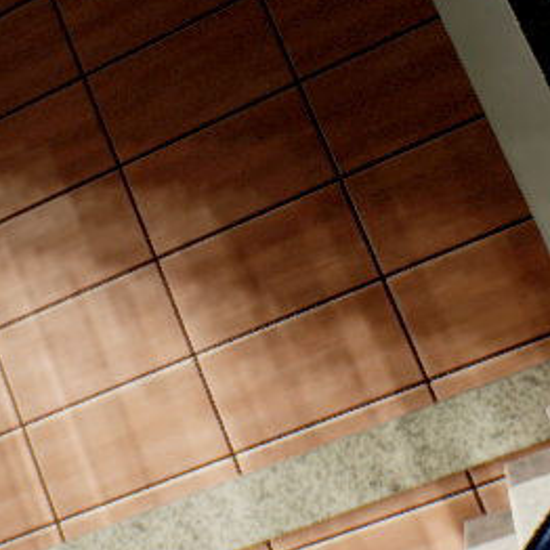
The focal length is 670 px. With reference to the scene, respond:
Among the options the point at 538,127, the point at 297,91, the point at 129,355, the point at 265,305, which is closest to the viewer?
the point at 538,127

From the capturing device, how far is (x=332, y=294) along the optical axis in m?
3.22

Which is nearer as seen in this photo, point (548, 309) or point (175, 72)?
point (548, 309)

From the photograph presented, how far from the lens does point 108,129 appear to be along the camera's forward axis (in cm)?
338

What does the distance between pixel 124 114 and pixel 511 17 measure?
6.31 ft

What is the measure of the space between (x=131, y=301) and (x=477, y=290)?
1.68m

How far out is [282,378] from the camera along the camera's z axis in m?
3.36

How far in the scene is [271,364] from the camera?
11.0ft

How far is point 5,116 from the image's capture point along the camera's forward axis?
351 centimetres

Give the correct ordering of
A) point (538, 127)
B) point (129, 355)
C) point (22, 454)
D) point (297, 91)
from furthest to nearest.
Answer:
point (22, 454), point (129, 355), point (297, 91), point (538, 127)

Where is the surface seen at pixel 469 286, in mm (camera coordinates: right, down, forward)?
(886, 33, 3061)

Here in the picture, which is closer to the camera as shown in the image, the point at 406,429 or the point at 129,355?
the point at 406,429

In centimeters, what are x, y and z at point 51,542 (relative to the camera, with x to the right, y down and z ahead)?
(-110, 128, 380)

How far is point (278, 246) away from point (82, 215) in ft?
3.37

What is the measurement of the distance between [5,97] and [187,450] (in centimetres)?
201

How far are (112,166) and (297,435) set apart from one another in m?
1.58

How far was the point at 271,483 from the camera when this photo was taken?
342 cm

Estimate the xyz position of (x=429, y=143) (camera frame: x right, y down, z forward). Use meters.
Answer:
(0.72, -0.61, 2.99)

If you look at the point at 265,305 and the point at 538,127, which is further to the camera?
the point at 265,305

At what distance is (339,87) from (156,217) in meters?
1.11

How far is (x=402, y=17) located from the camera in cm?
292

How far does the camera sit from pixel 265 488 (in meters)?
3.43

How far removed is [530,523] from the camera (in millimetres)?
2631
